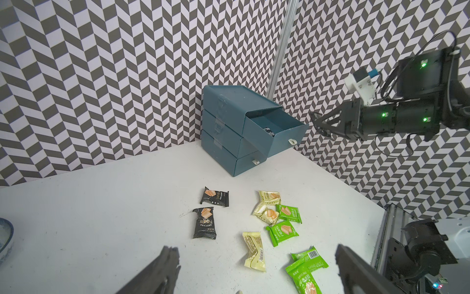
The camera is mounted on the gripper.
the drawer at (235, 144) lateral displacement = left by 3 cm
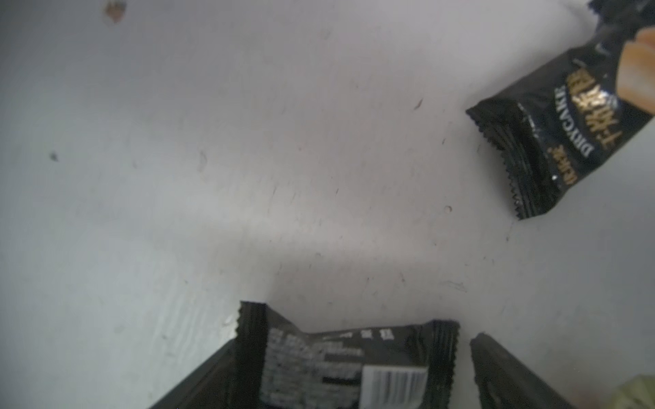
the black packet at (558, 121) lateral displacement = right by 8 cm
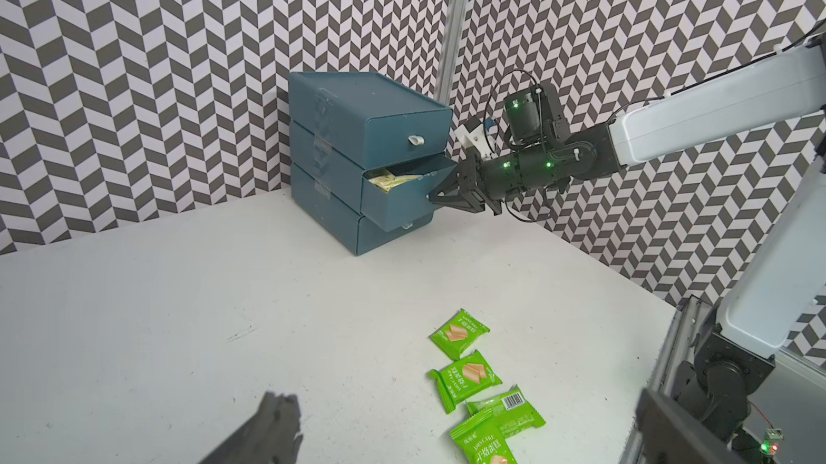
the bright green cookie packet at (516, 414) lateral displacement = right by 8 cm
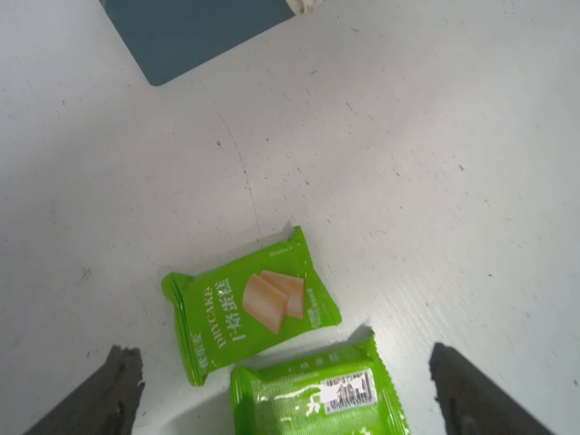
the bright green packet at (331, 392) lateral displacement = right by 3 cm
